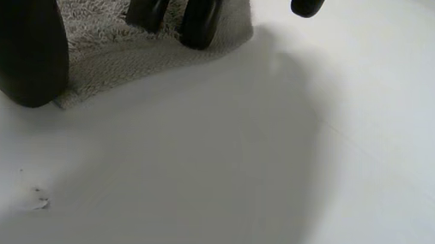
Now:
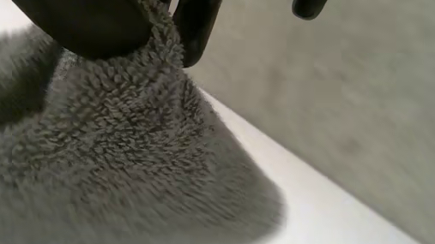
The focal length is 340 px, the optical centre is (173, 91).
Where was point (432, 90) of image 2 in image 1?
out of view
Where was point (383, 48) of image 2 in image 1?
out of view
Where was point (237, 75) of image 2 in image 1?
out of view
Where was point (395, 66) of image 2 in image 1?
out of view
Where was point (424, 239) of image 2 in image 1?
out of view
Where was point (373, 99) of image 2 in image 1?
out of view
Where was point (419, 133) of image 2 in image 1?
out of view
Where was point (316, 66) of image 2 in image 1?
out of view
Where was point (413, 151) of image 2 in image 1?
out of view
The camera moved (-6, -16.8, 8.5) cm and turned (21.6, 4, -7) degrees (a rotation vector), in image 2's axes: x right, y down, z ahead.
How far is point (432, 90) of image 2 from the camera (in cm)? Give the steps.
In image 1: out of view, so can't triangulate
Estimated depth ~ 52.1 cm
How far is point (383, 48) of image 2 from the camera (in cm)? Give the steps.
In image 1: out of view, so can't triangulate
Estimated depth ~ 56.3 cm
